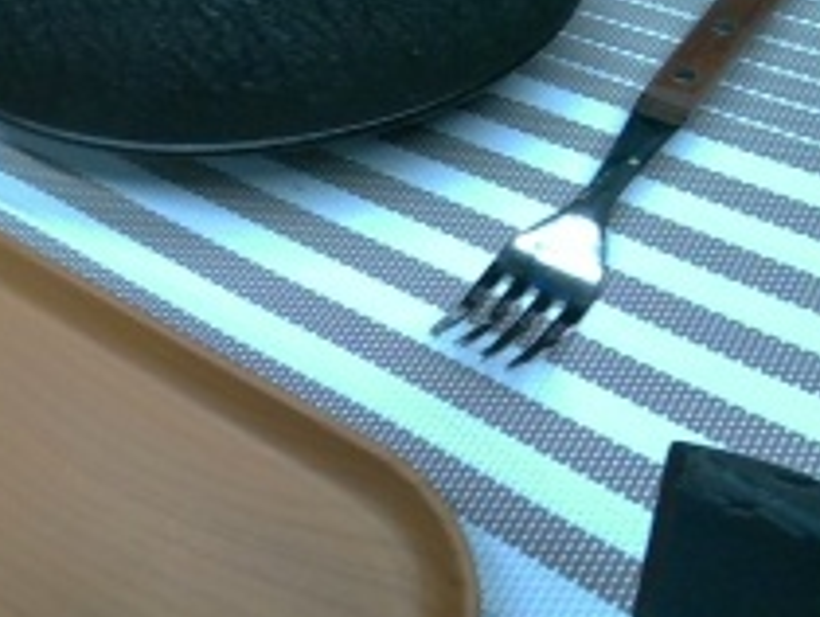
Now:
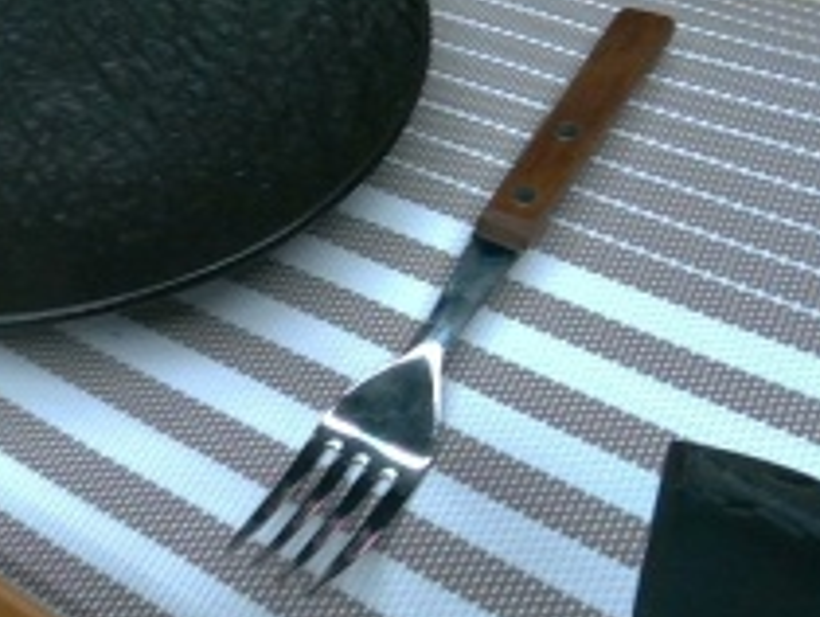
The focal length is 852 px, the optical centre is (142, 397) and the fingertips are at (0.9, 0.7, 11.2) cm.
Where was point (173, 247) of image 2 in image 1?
[361, 105]
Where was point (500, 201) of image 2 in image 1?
[661, 81]
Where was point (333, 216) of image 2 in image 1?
[496, 98]
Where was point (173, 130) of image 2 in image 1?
[346, 21]
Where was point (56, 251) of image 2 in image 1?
[249, 108]
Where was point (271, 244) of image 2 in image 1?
[450, 101]
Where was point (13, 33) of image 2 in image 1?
out of view
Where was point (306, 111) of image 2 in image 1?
[476, 2]
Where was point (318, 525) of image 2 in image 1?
[493, 340]
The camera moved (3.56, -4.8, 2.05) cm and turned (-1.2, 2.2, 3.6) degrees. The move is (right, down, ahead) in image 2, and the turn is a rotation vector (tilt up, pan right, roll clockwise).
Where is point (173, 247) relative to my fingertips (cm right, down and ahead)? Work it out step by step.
Same point in image 1: (361, 105)
Lens distortion: small
Without the rotation = (361, 105) rotated by (1.2, -2.2, -3.6) degrees = (309, 75)
Parallax in y = 75 - 247 = -172 px
Pixels from centre = 75 - 397 = -322 px
Depth = (focal length · move down - pixels from centre · move ahead) / parallax = (852 · (-4.8) - (-322) · 2.05) / (-172) = (-4089.6 - (-660.1)) / (-172) = -3429.5 / (-172) = 19.9 cm
Right of the camera = (x - centre x) · depth / focal length = (173 - 142) · 19.9 / 852 = 0.7 cm
Down from the camera = (y - centre y) · depth / focal length = (247 - 397) · 19.9 / 852 = -3.5 cm
Offset = (right, down, depth) - fingertips = (0.7, -3.5, 19.9) - (0.9, 0.7, 11.2) = (-0.2, -4.2, 8.7) cm
Between the fingers? no
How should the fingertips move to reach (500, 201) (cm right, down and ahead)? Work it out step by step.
Same point in image 1: (661, 81)
Lens distortion: small
Without the rotation = (661, 81) rotated by (1.2, -2.2, -3.6) degrees = (600, 37)
Parallax in y = 37 - 201 = -164 px
Pixels from centre = 37 - 397 = -360 px
Depth = (focal length · move down - pixels from centre · move ahead) / parallax = (852 · (-4.8) - (-360) · 2.05) / (-164) = (-4089.6 - (-738)) / (-164) = -3351.6 / (-164) = 20.4 cm
Right of the camera = (x - centre x) · depth / focal length = (500 - 142) · 20.4 / 852 = 8.6 cm
Down from the camera = (y - centre y) · depth / focal length = (201 - 397) · 20.4 / 852 = -4.7 cm
Offset = (right, down, depth) - fingertips = (8.6, -4.7, 20.4) - (0.9, 0.7, 11.2) = (7.7, -5.4, 9.2) cm
Between the fingers? no
